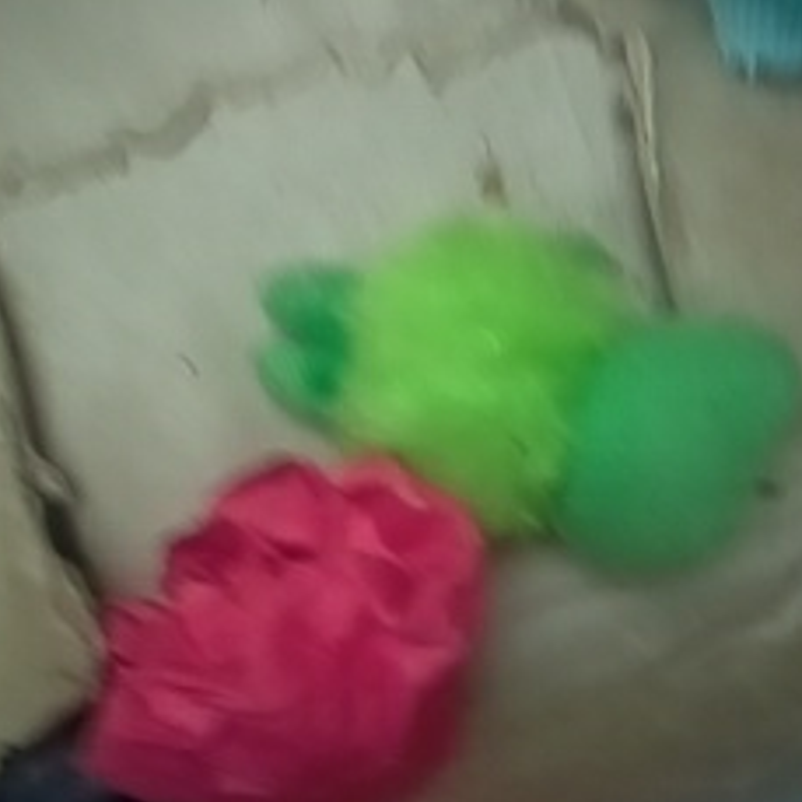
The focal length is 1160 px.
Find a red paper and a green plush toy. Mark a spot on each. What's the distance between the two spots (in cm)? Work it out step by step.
Red paper: pixel (292, 674), depth ≈ 15.1 cm
Green plush toy: pixel (488, 355), depth ≈ 15.9 cm
Offset in the image plane ≈ 5.0 cm
Depth offset = 15.9 - 15.1 = 0.8 cm
Straight-line distance = √(offset in the image plane² + depth offset²) = √(5.0² + 0.8²) = 5.1 cm
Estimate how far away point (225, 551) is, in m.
0.17
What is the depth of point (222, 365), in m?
0.19
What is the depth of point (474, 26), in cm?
18.6
